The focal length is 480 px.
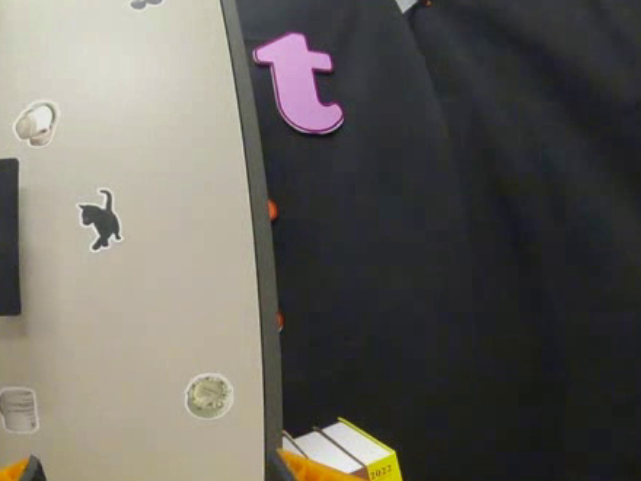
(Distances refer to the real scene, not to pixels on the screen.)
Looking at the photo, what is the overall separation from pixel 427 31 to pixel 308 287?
33.99 inches

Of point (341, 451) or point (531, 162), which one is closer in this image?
point (341, 451)

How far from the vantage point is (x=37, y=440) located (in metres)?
0.34

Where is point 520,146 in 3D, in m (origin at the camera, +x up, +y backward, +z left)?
(0.217, -0.928, -0.452)

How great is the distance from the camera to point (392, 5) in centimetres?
118.2

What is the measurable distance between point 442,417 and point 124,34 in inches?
38.83

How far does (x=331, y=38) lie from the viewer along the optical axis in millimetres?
1076

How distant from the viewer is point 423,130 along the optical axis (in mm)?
1081

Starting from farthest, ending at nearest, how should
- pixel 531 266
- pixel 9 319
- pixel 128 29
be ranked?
pixel 531 266
pixel 128 29
pixel 9 319

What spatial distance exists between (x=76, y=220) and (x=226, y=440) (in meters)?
0.28

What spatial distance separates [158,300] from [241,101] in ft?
0.80

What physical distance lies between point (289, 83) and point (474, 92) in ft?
1.48

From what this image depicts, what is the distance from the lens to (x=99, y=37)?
1.375 ft

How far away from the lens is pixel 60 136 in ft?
1.28

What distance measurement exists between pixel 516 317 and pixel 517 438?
28.3 cm

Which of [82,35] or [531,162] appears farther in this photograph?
[531,162]

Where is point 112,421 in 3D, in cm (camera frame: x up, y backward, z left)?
(-19.4, -36.7, 17.8)

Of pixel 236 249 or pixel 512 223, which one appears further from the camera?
pixel 512 223

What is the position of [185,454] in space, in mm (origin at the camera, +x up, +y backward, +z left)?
(-230, -385, 111)

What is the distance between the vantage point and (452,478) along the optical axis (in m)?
0.92

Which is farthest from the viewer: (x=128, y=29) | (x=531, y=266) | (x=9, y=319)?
(x=531, y=266)

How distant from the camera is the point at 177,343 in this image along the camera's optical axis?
399 millimetres

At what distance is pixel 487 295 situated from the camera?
38.70 inches
